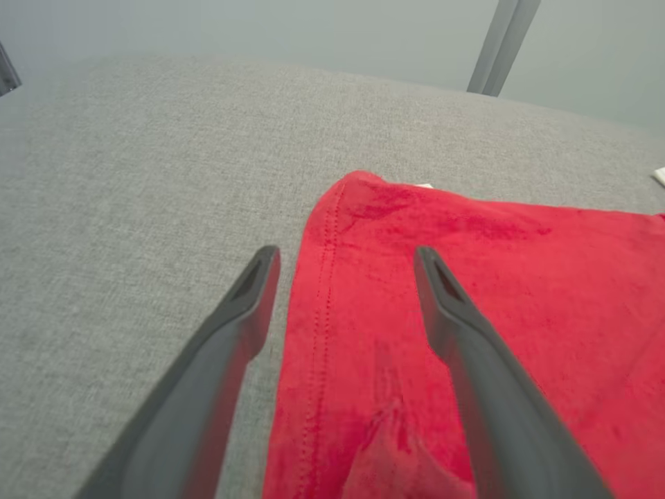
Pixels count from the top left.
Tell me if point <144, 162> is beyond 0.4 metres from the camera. No.
